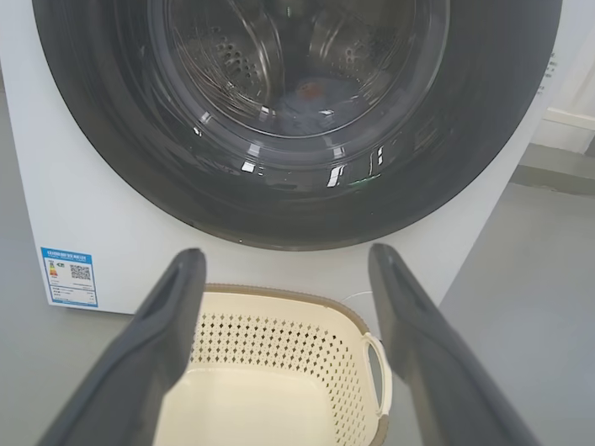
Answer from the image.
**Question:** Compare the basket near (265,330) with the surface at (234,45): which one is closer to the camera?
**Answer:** surface at (234,45)

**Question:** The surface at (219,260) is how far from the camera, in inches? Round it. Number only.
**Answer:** 22

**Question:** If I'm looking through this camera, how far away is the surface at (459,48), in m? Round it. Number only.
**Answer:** 0.38

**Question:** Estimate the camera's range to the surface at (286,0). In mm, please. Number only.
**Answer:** 403

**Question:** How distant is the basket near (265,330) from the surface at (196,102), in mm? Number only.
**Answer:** 326

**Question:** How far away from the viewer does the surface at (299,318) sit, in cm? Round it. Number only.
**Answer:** 58

